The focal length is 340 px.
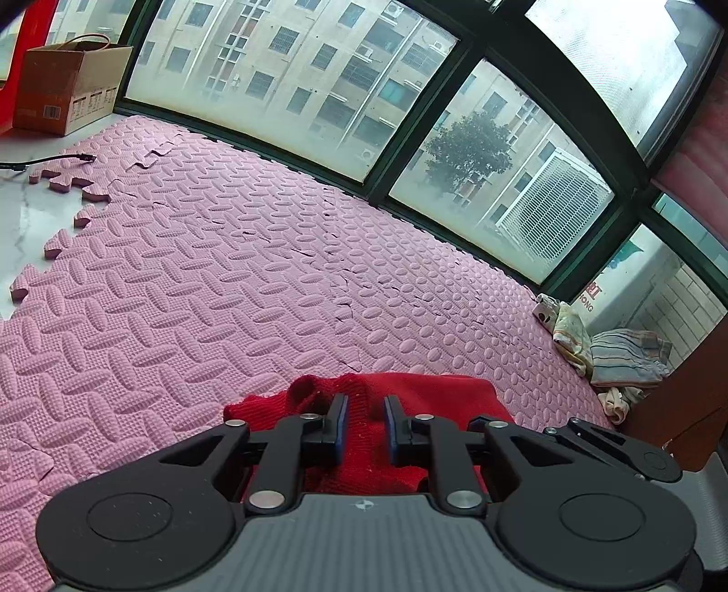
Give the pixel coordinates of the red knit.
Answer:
[410,401]

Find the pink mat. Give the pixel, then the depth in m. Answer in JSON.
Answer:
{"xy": [205, 273], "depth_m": 0.274}

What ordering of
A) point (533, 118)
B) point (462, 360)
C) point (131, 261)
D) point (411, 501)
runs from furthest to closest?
1. point (533, 118)
2. point (462, 360)
3. point (131, 261)
4. point (411, 501)

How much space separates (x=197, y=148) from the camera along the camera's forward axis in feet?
1.442

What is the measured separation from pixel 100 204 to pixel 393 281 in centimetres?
37.3

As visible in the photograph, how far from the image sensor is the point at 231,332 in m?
0.246

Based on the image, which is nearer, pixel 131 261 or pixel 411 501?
pixel 411 501

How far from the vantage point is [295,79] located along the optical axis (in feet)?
1.649

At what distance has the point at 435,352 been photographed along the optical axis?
376 mm

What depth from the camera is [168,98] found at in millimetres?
469

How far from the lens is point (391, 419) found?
10.9 centimetres

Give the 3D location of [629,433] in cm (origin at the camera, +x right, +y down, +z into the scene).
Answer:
(54.0, 23.1, 51.1)

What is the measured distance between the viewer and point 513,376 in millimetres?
438

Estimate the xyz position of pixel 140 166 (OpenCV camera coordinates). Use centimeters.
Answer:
(-29.3, -20.0, 33.3)

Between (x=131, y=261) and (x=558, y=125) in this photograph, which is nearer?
(x=131, y=261)

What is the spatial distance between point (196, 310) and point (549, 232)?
0.874m

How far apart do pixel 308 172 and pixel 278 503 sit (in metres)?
0.643

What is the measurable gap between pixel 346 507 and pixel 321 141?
0.671m

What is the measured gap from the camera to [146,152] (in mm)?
357
